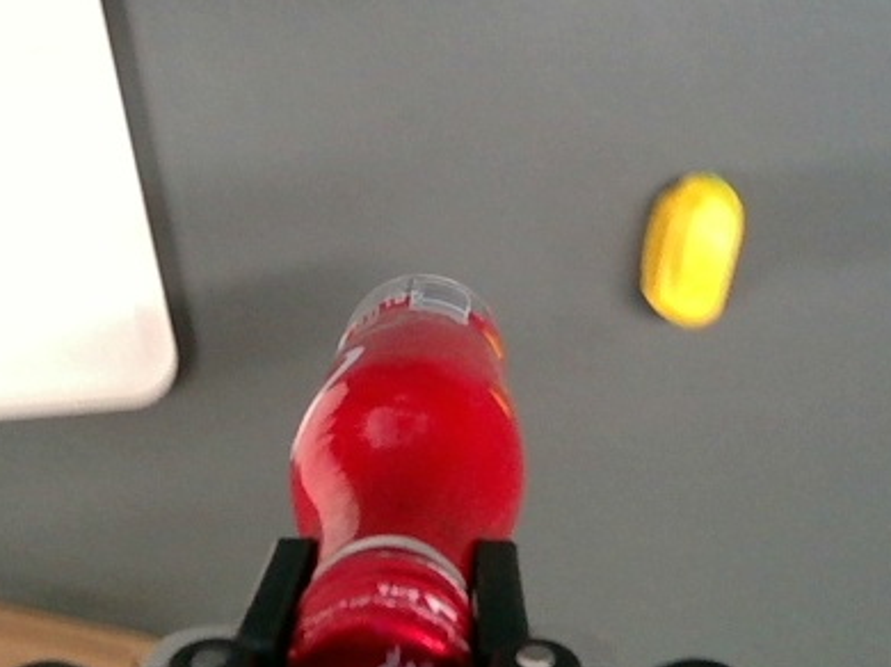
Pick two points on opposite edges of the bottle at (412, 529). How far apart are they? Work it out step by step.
True size ~ 4.0 cm
Opposite edges: (298, 529), (510, 529)
Size in pixels = 510 - 298 = 212 px
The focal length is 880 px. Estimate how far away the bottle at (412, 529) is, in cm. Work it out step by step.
Depth = focal length * true size / size in pixels = 880 * 4.0 / 212 = 16.6 cm
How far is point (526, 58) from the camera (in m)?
0.469
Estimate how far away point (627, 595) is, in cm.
59.4
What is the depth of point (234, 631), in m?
0.119
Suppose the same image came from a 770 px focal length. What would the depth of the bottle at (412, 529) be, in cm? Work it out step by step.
Depth = focal length * true size / size in pixels = 770 * 4.0 / 212 = 14.5 cm
